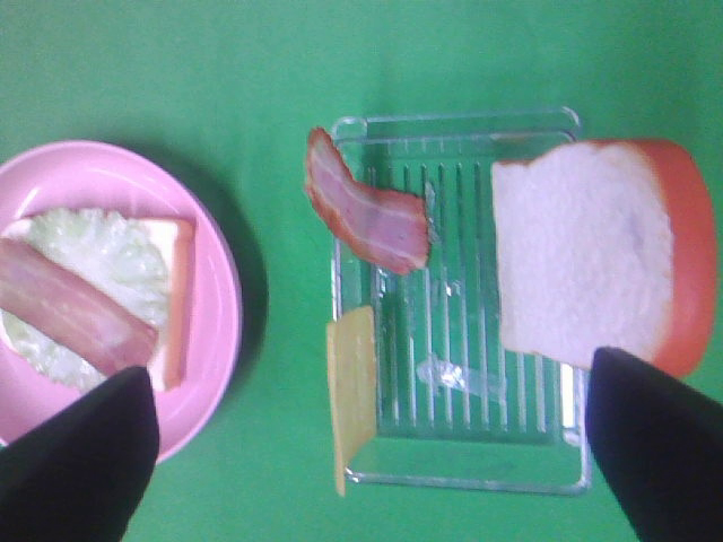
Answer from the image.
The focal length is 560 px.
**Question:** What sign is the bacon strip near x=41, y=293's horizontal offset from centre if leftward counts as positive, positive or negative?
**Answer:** positive

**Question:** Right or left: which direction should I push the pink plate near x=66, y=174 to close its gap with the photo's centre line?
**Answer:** right

